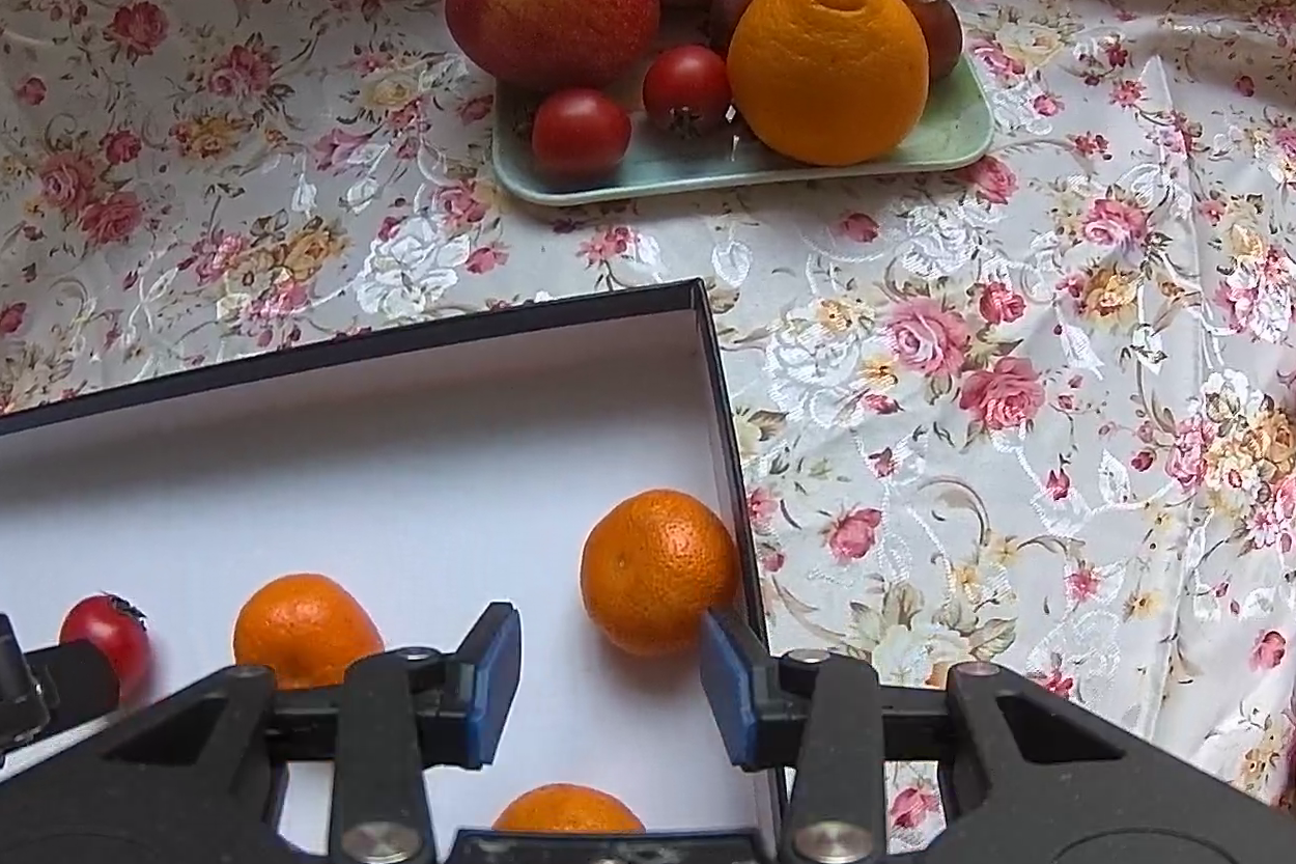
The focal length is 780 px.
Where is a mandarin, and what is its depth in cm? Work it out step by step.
Location: (659, 569)
Endpoints: (605, 638), (707, 506)
Size in the image = √((707 − 605)² + (638 − 506)²) = 167 px
Actual size ≈ 4.0 cm
Depth = focal length × actual size ÷ size in the image = 780 × 4.0 ÷ 167 = 18.7 cm
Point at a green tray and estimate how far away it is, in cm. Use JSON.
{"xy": [970, 130], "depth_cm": 24.5}
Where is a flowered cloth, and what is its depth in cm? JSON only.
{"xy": [74, 61], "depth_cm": 24.0}
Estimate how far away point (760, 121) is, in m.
0.229
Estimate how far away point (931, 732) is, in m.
0.084
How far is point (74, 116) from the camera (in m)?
0.253
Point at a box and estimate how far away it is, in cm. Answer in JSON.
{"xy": [722, 415], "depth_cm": 18.1}
